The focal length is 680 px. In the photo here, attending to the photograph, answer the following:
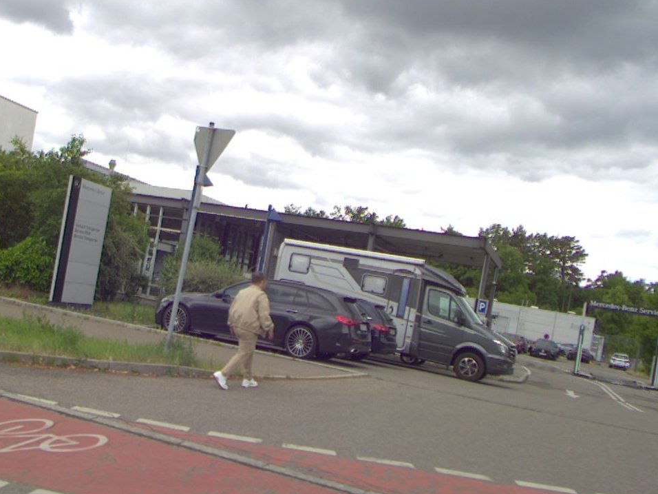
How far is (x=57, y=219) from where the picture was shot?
17547 millimetres

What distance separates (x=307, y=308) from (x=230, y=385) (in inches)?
172

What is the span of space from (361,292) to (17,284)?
30.2 feet

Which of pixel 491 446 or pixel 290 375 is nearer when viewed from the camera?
pixel 491 446

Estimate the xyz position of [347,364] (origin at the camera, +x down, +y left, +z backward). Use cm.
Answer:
(243, -38, -1476)

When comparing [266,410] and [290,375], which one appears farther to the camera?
[290,375]

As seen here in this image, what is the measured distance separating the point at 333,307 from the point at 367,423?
5.45 m

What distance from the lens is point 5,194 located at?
19.3 meters

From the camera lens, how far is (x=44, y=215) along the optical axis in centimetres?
1763

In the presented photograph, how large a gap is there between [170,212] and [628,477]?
24569 millimetres

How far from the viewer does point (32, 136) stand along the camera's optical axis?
1912 inches

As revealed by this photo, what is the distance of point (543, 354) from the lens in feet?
189

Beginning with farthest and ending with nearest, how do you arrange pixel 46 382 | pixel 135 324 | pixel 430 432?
pixel 135 324 → pixel 430 432 → pixel 46 382

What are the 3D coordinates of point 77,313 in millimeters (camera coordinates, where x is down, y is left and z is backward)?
(1521, 6008, -15506)

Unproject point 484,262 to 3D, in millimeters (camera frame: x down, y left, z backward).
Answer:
(685, -6399, -30274)

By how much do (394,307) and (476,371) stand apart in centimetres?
253

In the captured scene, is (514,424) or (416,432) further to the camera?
(514,424)

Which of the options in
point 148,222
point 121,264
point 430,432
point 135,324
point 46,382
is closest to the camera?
point 46,382

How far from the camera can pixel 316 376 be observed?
11.3 meters

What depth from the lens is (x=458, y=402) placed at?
11.1 m

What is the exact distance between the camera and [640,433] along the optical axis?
36.0 feet

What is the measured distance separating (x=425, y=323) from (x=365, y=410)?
9.58 m

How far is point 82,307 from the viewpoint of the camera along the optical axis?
15.8 m
